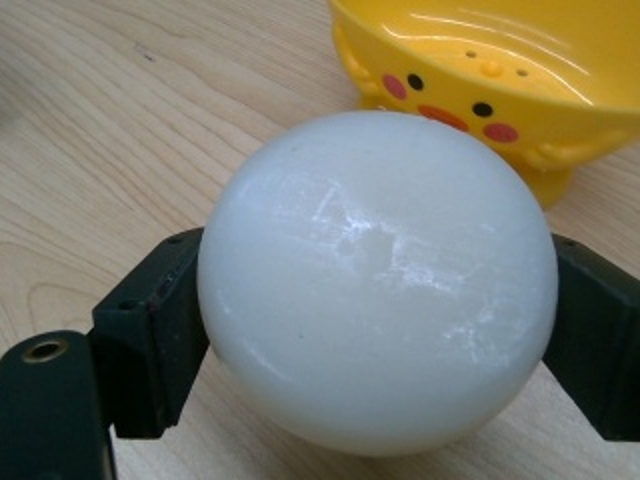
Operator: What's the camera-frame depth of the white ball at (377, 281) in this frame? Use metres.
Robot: 0.068
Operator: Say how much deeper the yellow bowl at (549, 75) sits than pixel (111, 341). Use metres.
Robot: 0.108
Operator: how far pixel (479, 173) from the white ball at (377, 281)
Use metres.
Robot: 0.028
